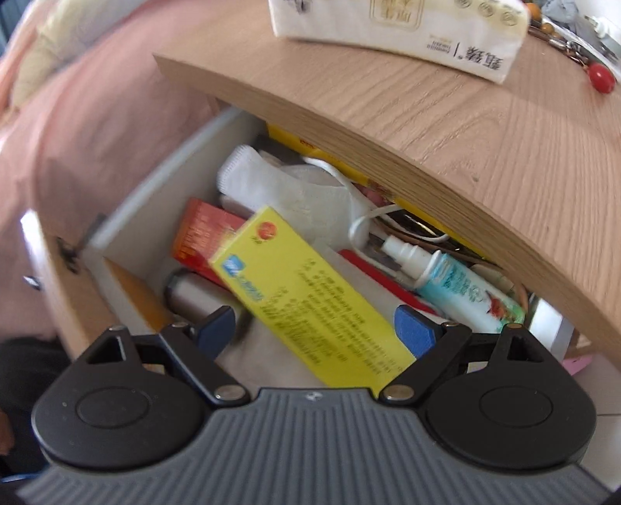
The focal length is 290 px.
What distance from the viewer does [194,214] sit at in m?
0.24

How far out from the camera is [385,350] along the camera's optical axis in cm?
16.8

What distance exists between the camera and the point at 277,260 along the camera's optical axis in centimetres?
18.0

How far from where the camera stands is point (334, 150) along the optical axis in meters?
0.16

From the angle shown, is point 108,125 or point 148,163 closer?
point 108,125

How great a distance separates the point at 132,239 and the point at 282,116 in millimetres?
172

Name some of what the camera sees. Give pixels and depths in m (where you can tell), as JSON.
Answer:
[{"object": "slanted yellow box", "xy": [306, 295], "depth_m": 0.177}, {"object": "spray bottle", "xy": [458, 279], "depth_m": 0.212}, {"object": "red ball", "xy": [601, 77]}, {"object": "white face mask", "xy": [295, 190], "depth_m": 0.213}, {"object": "silver cylinder", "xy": [194, 299]}, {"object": "red box", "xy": [202, 233]}]

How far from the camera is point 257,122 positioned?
0.799 feet

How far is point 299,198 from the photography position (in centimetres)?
21.4

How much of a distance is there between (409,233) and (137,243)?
242 mm

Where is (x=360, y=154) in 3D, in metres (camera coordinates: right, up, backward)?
(0.023, 0.045, -0.144)

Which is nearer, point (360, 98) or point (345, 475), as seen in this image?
point (345, 475)

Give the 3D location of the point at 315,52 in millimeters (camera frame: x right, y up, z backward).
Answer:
(0, 126, -164)

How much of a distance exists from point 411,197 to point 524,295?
0.527 ft

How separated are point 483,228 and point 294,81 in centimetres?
13.1

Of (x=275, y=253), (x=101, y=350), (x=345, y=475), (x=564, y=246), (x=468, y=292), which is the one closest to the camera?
(x=345, y=475)

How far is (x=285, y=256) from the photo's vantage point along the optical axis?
18.0 centimetres

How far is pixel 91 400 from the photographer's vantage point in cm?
4.2
